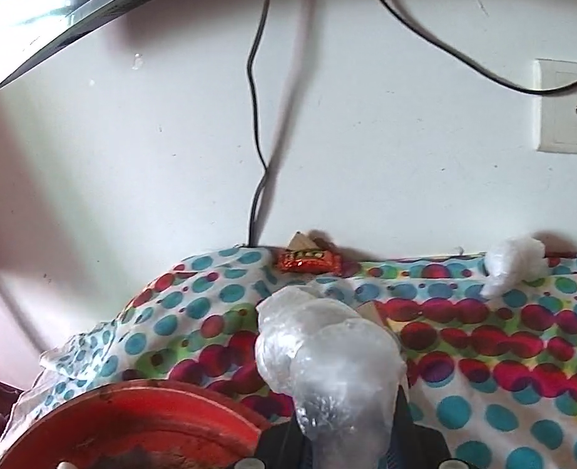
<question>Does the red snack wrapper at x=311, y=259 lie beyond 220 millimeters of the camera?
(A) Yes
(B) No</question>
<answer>A</answer>
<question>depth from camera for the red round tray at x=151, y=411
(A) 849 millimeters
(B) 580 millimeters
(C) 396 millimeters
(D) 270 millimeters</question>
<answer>D</answer>
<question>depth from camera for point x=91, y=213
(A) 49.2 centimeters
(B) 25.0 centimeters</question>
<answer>A</answer>
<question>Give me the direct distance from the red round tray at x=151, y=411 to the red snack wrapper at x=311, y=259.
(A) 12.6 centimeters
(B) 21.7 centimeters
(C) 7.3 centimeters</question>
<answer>B</answer>
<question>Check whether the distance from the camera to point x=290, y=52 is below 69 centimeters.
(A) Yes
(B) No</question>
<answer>A</answer>
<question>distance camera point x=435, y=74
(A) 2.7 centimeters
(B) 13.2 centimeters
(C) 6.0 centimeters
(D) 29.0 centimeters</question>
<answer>D</answer>
